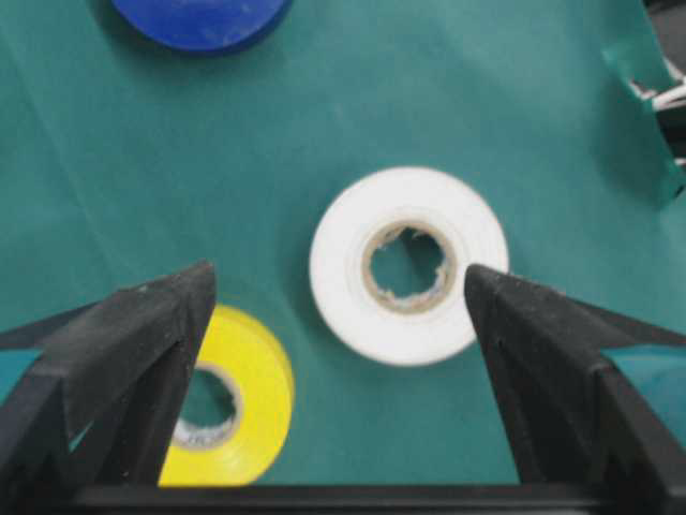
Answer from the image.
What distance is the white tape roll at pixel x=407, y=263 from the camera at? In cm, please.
28.9cm
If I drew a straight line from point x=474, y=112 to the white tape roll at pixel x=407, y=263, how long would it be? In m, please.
0.069m
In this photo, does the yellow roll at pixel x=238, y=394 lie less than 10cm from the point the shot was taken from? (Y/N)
N
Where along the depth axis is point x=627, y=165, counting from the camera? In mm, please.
283mm
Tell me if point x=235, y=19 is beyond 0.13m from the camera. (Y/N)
Y
